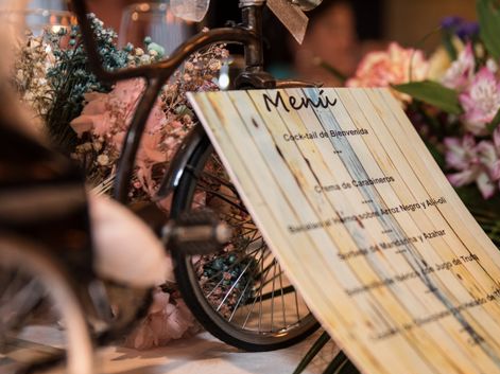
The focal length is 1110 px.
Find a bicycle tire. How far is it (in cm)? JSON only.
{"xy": [243, 235], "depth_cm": 63.8}
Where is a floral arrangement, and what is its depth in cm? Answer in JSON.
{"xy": [106, 125], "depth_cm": 61.2}
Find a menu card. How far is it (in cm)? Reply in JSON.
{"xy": [389, 254], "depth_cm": 56.9}
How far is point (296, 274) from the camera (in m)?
0.534
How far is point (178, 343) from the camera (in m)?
0.633
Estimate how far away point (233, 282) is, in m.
0.635
